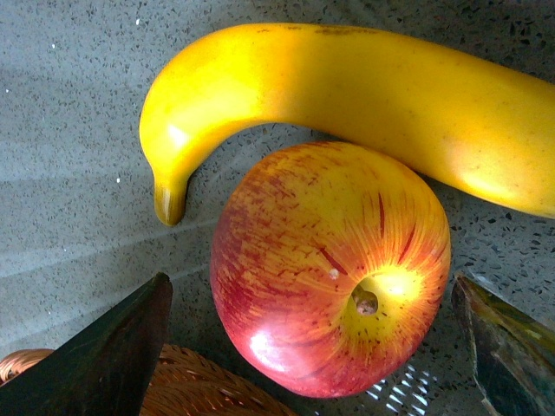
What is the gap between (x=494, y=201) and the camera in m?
0.098

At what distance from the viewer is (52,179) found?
26.8cm

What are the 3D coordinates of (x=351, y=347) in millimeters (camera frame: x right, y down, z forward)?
(19, 34, 88)

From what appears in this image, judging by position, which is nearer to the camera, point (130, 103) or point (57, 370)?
point (57, 370)

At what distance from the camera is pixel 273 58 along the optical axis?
0.371 feet

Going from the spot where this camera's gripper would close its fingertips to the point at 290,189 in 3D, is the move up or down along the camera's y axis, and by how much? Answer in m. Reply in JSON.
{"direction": "up", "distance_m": 0.027}

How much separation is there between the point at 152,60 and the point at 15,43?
0.169 m

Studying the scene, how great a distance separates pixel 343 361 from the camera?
0.287ft

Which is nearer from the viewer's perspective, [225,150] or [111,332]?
[111,332]

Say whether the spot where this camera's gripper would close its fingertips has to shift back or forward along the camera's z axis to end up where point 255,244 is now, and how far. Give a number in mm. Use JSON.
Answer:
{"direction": "back", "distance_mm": 19}

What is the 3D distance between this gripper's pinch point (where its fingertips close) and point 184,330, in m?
0.130

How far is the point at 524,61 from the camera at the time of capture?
4.37 inches

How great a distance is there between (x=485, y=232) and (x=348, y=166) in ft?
0.230

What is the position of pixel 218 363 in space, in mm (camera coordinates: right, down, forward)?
(-33, 84, 192)

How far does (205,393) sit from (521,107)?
15.8 centimetres

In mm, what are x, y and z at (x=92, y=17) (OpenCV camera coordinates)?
(-117, -124, 218)

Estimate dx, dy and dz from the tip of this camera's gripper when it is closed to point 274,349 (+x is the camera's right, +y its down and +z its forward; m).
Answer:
(-0.009, 0.012, -0.018)

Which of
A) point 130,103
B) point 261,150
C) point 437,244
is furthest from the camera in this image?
point 130,103

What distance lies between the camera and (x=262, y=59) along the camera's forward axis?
0.115 m

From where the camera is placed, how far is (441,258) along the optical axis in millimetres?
93

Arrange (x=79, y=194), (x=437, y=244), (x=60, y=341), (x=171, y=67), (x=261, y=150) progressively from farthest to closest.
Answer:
1. (x=60, y=341)
2. (x=79, y=194)
3. (x=261, y=150)
4. (x=171, y=67)
5. (x=437, y=244)

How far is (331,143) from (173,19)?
5.21 inches

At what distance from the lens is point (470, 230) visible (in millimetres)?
127

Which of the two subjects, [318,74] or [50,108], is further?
[50,108]

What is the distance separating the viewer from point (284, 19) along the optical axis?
0.492 feet

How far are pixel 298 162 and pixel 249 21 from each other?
0.101 meters
